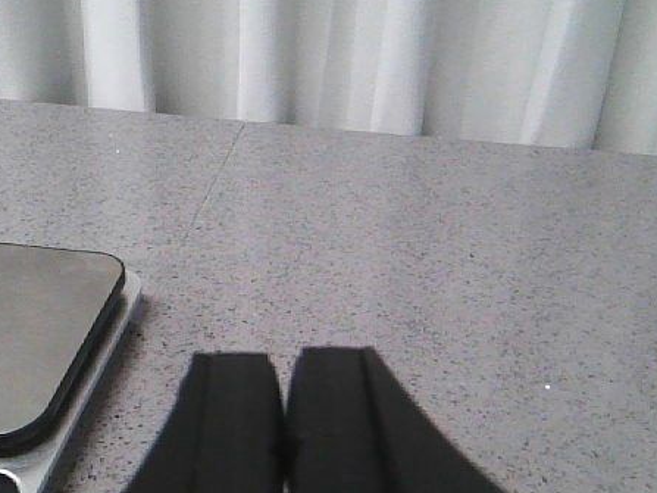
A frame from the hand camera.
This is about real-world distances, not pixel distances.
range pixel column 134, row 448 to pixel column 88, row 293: 9 cm
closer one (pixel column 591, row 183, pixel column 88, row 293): Pixel column 88, row 293
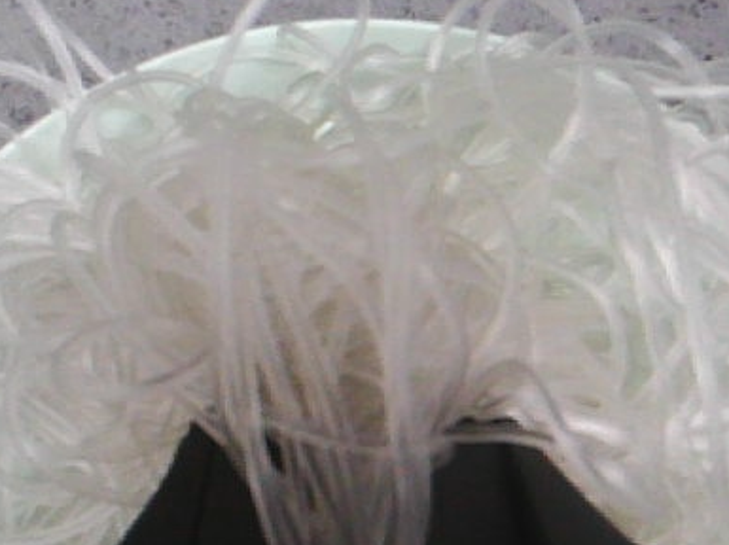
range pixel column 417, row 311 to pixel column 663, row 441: 5 cm
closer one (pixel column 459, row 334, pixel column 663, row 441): Pixel column 459, row 334
